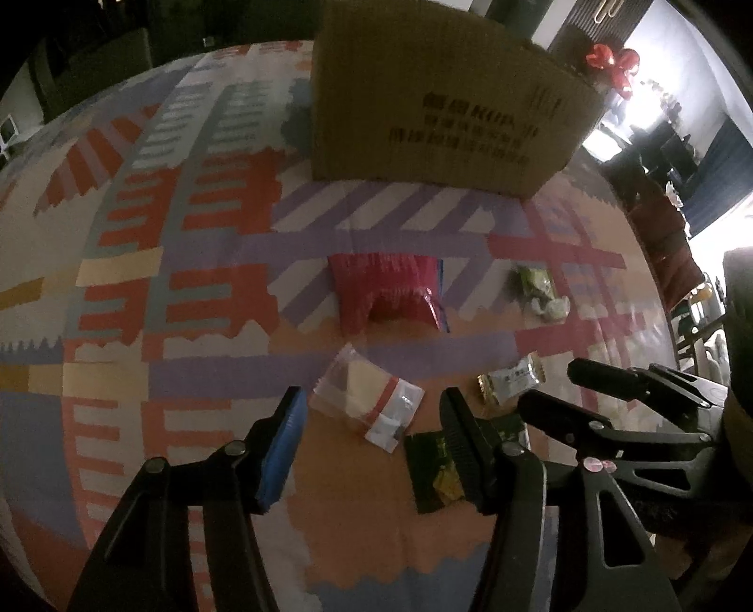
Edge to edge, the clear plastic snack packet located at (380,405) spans 0.039m.
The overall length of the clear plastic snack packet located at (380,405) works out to 0.059m.
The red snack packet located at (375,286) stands 0.030m high.
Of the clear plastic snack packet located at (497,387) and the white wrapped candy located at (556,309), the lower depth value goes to the clear plastic snack packet.
